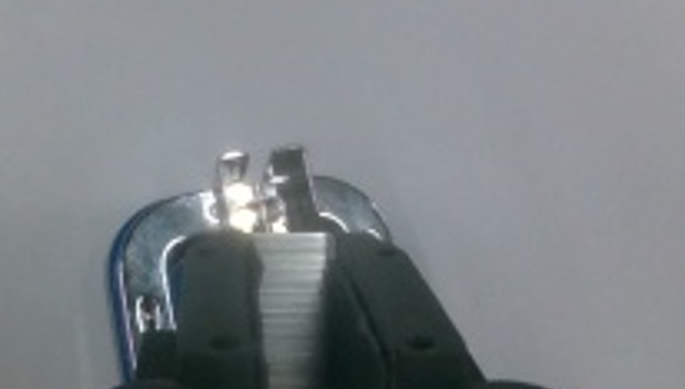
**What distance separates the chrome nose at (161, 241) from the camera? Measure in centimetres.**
12.7 cm

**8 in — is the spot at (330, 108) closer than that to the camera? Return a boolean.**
True

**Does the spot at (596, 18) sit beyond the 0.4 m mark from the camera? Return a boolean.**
False

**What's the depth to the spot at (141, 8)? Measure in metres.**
0.169 m

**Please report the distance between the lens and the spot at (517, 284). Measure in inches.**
6.4 in

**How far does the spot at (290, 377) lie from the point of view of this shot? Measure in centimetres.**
9.5 cm

